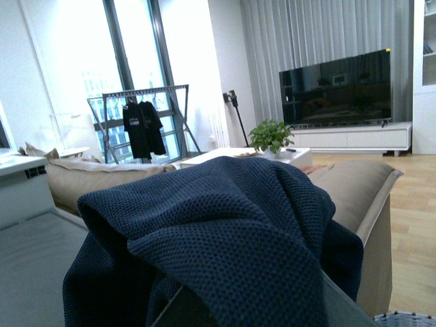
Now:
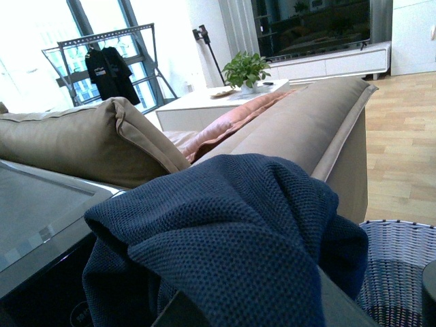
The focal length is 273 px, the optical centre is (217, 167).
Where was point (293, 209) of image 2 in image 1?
on the gripper
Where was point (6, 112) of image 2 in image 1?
[57, 158]
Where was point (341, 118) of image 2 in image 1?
[369, 202]
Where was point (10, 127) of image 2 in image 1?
[60, 173]
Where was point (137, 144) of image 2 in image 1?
hidden
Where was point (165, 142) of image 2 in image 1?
hidden
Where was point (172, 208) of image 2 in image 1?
on the gripper
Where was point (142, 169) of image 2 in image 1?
hidden
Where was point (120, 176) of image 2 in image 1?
hidden
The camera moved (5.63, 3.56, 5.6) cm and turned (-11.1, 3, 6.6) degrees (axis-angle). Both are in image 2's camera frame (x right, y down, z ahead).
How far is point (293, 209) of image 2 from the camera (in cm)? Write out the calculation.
In image 1: it moves with the camera, so can't triangulate
Depth ≈ 7.6 cm
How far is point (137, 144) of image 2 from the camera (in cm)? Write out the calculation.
In image 1: hidden, so can't triangulate
Depth ≈ 60.8 cm
